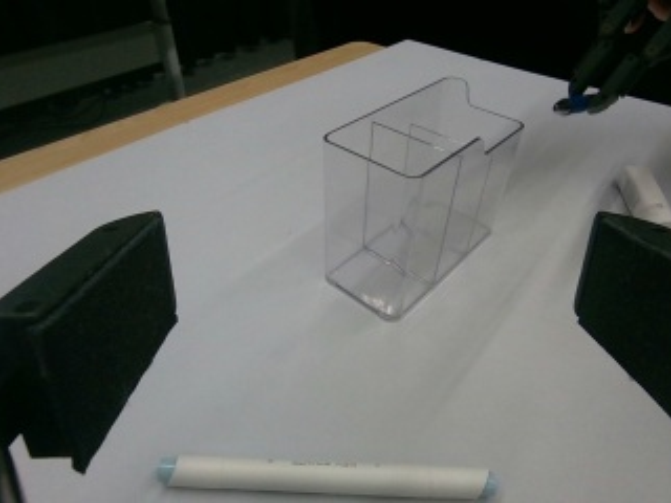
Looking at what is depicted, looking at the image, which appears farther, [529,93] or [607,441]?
[529,93]

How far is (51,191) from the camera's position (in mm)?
378

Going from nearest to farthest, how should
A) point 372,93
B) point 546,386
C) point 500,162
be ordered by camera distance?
point 546,386 < point 500,162 < point 372,93

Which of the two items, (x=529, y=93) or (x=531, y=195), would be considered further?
(x=529, y=93)

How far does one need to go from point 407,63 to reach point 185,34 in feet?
6.62

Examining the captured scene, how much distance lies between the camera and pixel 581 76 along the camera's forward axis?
0.31 m

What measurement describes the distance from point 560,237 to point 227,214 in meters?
0.26

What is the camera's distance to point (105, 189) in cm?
38.2

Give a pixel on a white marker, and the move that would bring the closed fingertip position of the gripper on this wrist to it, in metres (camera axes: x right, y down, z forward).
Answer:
(328, 476), offset (-0.015, 0.096, 0.086)

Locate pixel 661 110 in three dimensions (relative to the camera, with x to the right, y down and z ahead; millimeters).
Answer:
(372, -162, 510)

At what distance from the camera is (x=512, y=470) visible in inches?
8.27

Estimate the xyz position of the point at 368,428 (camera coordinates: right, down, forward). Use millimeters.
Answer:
(16, 88, 225)

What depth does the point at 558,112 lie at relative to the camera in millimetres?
317

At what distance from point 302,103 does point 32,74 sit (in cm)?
136.5

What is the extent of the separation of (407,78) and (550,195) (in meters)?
0.27

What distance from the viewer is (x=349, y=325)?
0.28m

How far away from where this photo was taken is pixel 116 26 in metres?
2.05

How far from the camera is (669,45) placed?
0.28 meters
